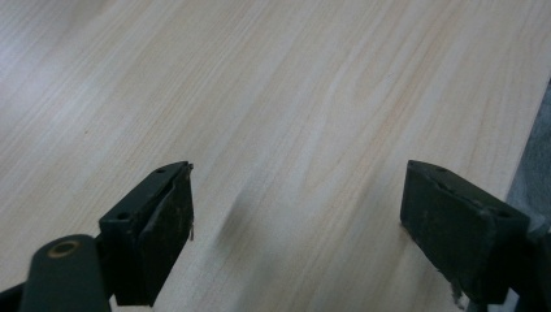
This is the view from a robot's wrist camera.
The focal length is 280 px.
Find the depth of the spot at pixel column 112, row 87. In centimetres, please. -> Depth: 15.6 centimetres.
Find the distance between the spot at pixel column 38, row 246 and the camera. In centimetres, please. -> Somewhere near 12.9 centimetres.
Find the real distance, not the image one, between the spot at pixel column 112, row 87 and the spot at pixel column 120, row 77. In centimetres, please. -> That's roughly 0.7 centimetres.
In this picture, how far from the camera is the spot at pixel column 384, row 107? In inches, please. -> Depth: 4.9 inches.
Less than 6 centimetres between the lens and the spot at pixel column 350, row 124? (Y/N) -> N
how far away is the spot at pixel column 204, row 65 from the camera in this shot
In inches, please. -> Maybe 5.9 inches.
